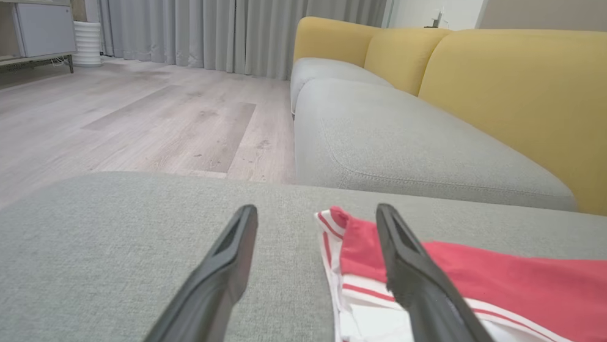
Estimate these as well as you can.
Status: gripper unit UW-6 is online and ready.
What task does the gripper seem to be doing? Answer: It seems to be reaching to pick up or fold the red and white fabric on the seat.
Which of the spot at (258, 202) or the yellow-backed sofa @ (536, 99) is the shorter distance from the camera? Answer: the spot at (258, 202)
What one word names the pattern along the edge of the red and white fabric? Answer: Stripes
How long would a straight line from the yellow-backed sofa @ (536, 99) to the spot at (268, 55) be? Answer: 296.8 cm
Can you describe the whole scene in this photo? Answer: A gripper with two dark fingers is held over a grey upholstered seat where a red and white piece of fabric lies. Behind it are more grey cushions with yellow backrests, a pale wood-look floor, and grey curtains. A low cabinet and a white ribbed container stand in the far left corner.
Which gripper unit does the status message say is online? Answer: Unit UW-6
